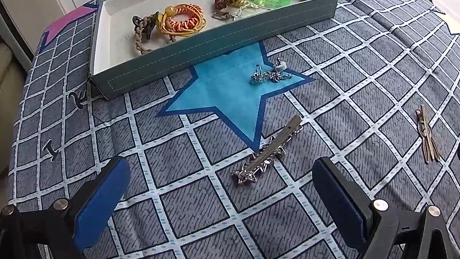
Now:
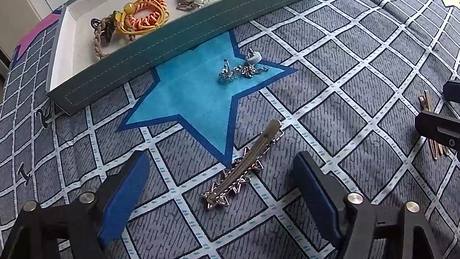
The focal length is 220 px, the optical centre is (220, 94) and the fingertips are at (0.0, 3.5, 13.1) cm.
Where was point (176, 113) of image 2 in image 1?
[212, 105]
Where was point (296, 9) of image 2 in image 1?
[316, 28]
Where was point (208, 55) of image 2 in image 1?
[241, 60]
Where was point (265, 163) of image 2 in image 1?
[287, 150]
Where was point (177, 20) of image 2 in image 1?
[215, 28]
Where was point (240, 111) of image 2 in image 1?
[268, 108]
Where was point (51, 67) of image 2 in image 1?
[93, 55]
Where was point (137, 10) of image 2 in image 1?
[175, 14]
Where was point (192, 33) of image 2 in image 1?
[228, 41]
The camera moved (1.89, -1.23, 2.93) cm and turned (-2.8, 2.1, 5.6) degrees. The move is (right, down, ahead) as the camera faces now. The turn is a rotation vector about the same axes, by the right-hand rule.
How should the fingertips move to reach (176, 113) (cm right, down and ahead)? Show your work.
In image 1: (212, 105)
Lens distortion: small
Corrected for the turn = (212, 105) rotated by (2.8, -2.1, -5.6) degrees = (205, 95)
Disparity in x = 205 - 176 = 29 px
Pixels from centre = 205 - 220 = -15 px
Depth = (focal length * move right - pixels from centre * move ahead) / disparity = (220 * 1.89 - (-15) * 2.93) / 29 = (415.8 - (-43.95)) / 29 = 459.75 / 29 = 15.9 cm
Right of the camera = (x - centre x) * depth / focal length = (176 - 220) * 15.9 / 220 = -3.2 cm
Down from the camera = (y - centre y) * depth / focal length = (113 - 94) * 15.9 / 220 = 1.4 cm
Offset = (right, down, depth) - fingertips = (-3.2, 1.4, 15.9) - (0.0, 3.5, 13.1) = (-3.2, -2.1, 2.8) cm
Between the fingers? no
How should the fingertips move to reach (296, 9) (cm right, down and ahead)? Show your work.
In image 1: (316, 28)
Lens distortion: too large to triangulate
Depth by eye ≈ 20.6 cm
Right of the camera ≈ 7.8 cm
Down from the camera ≈ -8.9 cm
Offset = (right, down, depth) - fingertips = (7.8, -8.9, 20.6) - (0.0, 3.5, 13.1) = (7.8, -12.4, 7.5) cm
Between the fingers? no
